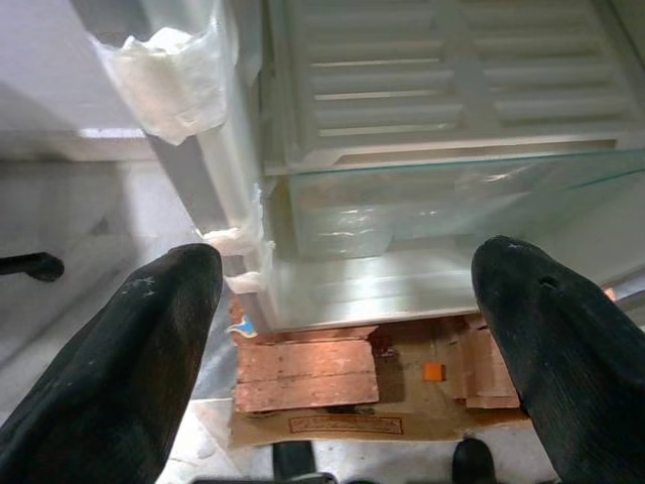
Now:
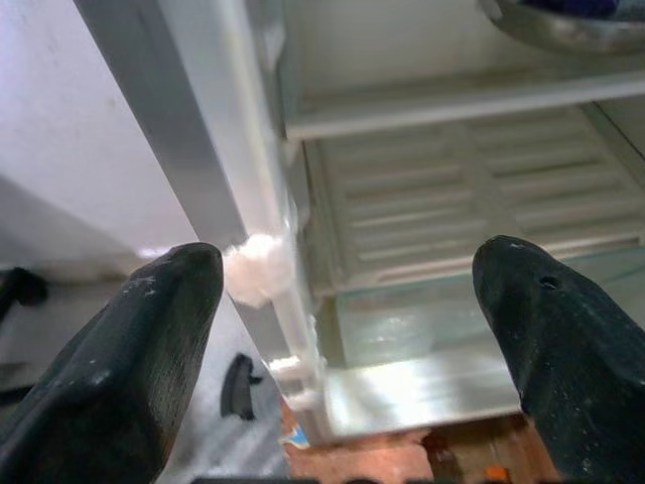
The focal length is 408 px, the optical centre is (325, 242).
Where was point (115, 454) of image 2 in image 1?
on the gripper
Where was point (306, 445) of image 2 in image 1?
[254, 334]
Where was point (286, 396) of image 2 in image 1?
[229, 278]
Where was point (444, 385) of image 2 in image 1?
[397, 284]
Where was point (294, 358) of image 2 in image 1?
[234, 230]
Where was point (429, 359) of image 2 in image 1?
[385, 257]
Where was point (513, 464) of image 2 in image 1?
[449, 361]
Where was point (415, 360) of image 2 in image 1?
[370, 257]
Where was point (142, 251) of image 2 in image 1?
[85, 130]
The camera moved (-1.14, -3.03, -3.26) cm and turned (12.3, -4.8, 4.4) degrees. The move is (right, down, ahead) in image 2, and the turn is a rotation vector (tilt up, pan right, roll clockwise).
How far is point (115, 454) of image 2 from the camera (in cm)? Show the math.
Match in image 1: it moves with the camera, so can't triangulate
Depth ≈ 6.0 cm
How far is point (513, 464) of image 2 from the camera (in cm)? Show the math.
Match in image 1: (449, 361)
Lens distortion: small
Without the rotation = (449, 361) rotated by (-12.3, 4.8, -4.4) degrees = (515, 457)
Parallax in y = 457 - 464 = -7 px, too small to triangulate
Depth ≈ 64.6 cm
